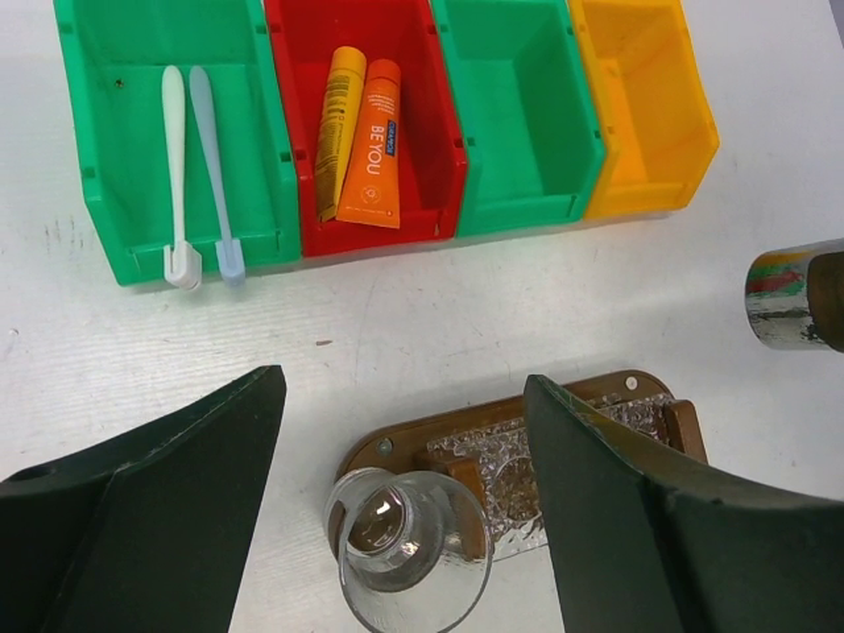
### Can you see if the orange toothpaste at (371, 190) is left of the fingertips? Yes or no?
Yes

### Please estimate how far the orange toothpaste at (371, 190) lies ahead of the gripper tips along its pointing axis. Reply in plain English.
The axial distance from the jaws to the orange toothpaste at (371, 190) is 232mm.

